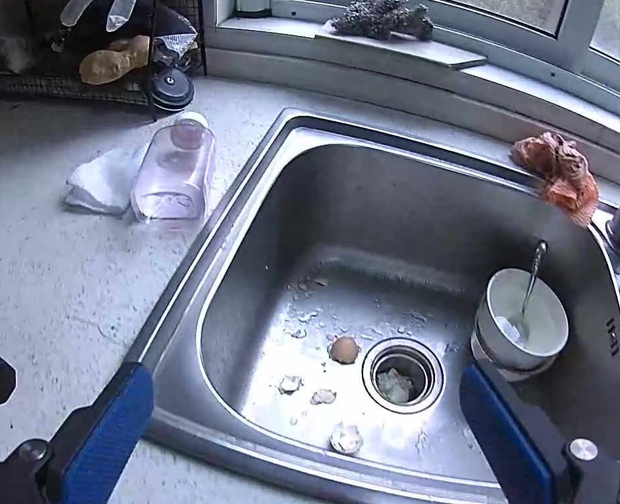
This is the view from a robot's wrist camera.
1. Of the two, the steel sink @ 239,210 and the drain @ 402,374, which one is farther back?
The drain.
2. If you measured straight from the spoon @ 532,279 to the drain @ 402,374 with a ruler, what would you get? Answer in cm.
20.5 cm.
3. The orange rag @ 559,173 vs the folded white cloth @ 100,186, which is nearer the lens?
The folded white cloth.
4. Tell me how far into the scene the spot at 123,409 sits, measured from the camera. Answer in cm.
9.0 cm.
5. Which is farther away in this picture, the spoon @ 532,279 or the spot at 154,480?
The spoon @ 532,279.
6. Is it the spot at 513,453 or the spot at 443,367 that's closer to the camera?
The spot at 513,453.
